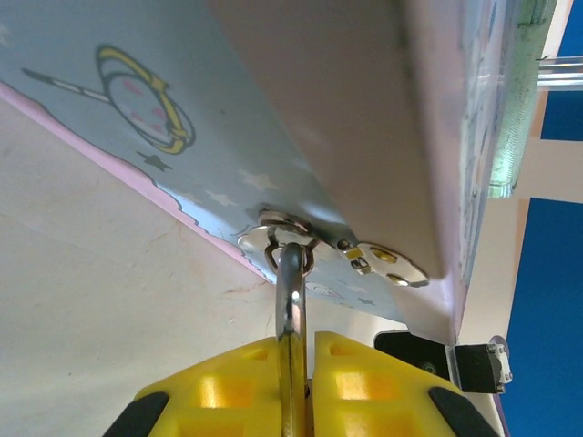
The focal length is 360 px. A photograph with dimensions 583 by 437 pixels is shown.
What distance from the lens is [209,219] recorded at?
0.10 m

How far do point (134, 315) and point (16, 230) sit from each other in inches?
1.51

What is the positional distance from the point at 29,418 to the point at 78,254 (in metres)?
0.04

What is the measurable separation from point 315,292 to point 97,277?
76mm

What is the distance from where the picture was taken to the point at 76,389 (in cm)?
8.6

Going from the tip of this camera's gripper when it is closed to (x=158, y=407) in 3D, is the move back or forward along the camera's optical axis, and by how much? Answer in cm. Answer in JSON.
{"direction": "back", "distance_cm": 3.5}

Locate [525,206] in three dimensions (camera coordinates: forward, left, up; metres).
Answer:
(0.600, -0.394, 0.020)

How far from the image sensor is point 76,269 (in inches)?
3.19

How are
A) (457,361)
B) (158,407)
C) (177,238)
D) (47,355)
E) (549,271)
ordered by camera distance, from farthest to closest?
1. (549,271)
2. (457,361)
3. (177,238)
4. (47,355)
5. (158,407)

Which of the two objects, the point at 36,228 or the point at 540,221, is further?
the point at 540,221

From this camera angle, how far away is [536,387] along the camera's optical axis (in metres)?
0.52

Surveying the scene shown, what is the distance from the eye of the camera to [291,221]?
73 millimetres

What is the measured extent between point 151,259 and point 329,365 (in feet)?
0.19

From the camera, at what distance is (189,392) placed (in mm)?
63

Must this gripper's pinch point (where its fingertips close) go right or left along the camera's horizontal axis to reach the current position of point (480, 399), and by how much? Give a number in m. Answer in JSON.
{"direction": "right", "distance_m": 0.093}

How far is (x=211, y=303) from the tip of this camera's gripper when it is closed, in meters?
0.04

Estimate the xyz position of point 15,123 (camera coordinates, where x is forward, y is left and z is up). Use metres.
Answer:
(0.067, 0.052, 0.018)

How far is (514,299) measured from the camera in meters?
0.56

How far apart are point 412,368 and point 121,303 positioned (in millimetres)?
72

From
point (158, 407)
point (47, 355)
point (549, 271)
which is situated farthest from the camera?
point (549, 271)

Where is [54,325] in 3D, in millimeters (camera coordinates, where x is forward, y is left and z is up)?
(79, 53, -24)

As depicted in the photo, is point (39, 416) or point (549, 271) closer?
point (39, 416)

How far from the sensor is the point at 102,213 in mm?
84

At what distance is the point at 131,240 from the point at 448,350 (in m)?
0.17

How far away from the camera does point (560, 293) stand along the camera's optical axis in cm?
54.2

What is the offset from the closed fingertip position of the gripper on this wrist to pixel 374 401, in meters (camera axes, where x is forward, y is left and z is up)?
(-0.035, -0.012, 0.004)
